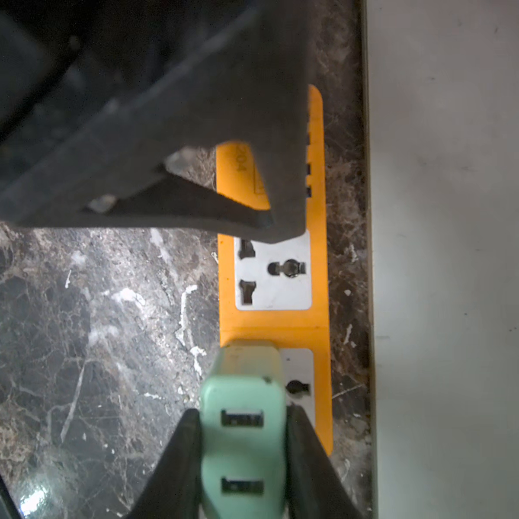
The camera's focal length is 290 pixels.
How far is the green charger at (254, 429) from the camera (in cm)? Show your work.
Real span: about 2.4 cm
Opposite edges: (201, 429), (285, 429)
Span in the image = 285 - 201 = 84 px
Depth = focal length * real span / span in the image = 290 * 2.4 / 84 = 8.3 cm
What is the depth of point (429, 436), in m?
0.139
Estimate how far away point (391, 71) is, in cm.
14.3
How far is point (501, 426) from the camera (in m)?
0.135
